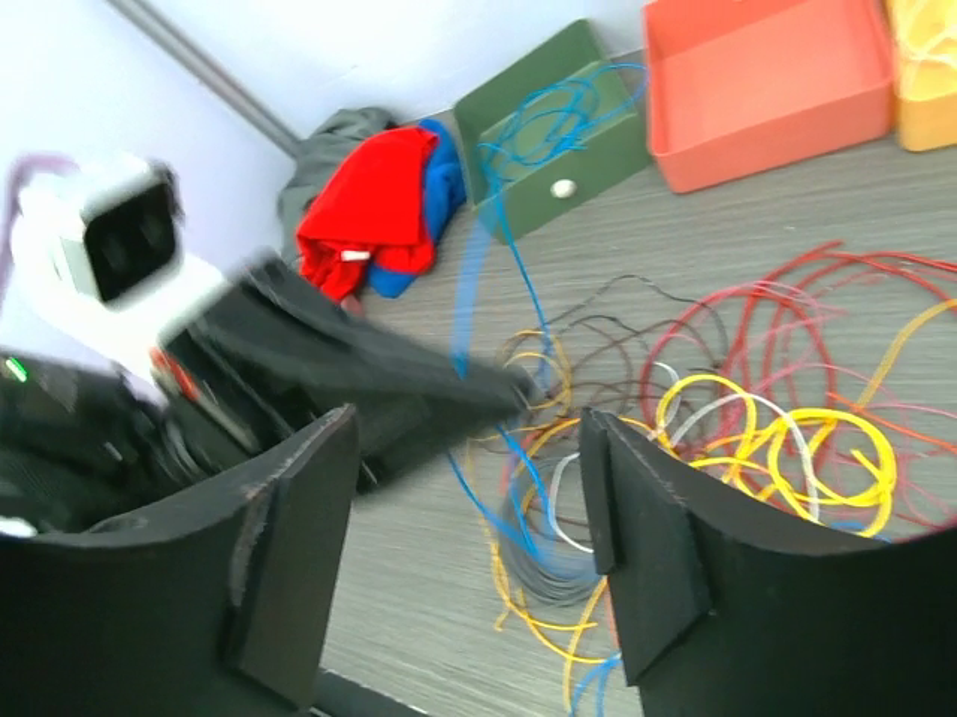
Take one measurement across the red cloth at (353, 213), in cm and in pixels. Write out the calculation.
Real span ~ 14.1 cm
Edges: (307, 212), (422, 215)
Span in the image = sqrt((422 - 307)**2 + (215 - 212)**2) = 115 px
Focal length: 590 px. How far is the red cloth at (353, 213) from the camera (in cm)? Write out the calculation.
Depth = focal length * real span / span in the image = 590 * 14.1 / 115 = 72.3 cm
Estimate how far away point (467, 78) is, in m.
0.755
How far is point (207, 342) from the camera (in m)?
0.209
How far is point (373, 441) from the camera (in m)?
0.230
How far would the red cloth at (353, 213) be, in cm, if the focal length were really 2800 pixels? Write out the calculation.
Depth = focal length * real span / span in the image = 2800 * 14.1 / 115 = 343.3 cm
